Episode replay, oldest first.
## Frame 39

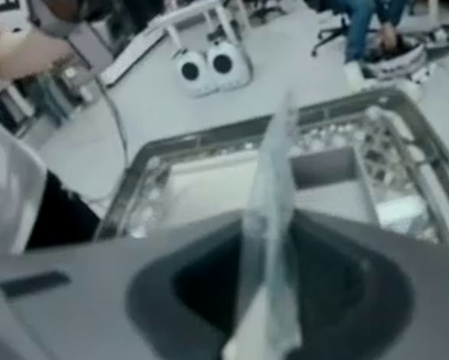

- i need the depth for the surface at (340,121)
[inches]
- Roughly 15.0 inches
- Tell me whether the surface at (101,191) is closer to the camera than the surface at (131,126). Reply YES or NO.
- YES
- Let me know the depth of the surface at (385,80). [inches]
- Roughly 45.2 inches
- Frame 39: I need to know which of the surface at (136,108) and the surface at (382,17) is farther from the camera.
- The surface at (136,108)
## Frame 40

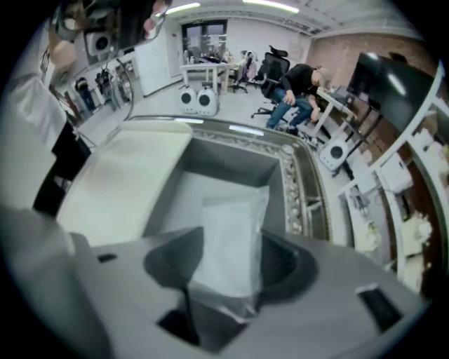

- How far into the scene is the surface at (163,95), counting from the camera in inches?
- Roughly 92.7 inches
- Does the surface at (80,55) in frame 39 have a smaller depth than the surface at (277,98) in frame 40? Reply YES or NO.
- YES
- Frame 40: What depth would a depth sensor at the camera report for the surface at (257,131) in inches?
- Roughly 10.5 inches
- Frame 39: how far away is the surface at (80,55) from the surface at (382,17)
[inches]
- Roughly 75.3 inches
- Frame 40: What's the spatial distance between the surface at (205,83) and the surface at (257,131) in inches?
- Roughly 66.7 inches
